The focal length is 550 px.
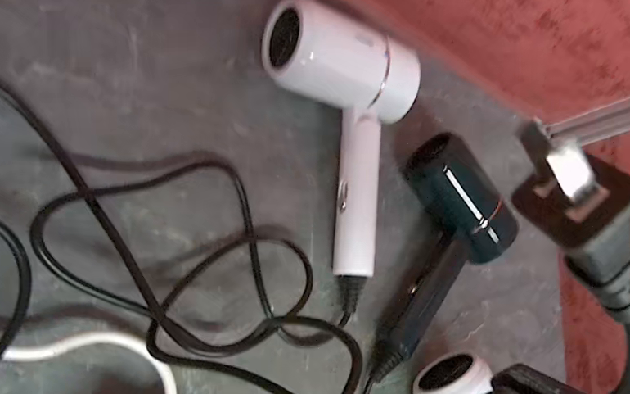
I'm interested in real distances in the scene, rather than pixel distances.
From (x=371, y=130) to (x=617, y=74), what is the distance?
1.306 feet

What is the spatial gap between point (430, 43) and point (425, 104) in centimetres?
8.0

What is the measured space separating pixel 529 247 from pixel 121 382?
49.6cm

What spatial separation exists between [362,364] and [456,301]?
0.145 m

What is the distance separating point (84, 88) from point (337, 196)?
7.68 inches

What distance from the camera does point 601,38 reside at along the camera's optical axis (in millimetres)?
587

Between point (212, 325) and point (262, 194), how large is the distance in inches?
3.89

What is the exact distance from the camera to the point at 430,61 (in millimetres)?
614

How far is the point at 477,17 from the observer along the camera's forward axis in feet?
1.899

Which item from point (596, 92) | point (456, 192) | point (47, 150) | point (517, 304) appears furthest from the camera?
point (596, 92)

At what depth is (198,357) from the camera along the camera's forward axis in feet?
1.262

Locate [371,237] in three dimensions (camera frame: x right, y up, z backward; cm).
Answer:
(4.8, -3.2, -45.3)

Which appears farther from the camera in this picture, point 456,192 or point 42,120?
point 456,192

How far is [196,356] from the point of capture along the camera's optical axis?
1.259 ft

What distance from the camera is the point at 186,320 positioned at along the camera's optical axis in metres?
0.384

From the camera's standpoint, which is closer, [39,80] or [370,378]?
[39,80]

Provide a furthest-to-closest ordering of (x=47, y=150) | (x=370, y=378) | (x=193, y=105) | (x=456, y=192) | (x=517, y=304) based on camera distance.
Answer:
(x=517, y=304), (x=456, y=192), (x=370, y=378), (x=193, y=105), (x=47, y=150)

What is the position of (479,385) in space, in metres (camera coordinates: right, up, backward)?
(0.139, -0.149, -0.441)

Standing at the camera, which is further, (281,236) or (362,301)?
(362,301)

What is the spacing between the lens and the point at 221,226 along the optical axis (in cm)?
41.4

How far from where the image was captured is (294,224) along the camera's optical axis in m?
0.452

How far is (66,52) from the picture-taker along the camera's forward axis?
1.246 feet

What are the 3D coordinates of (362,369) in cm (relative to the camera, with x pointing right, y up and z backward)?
(4.1, -13.4, -45.2)
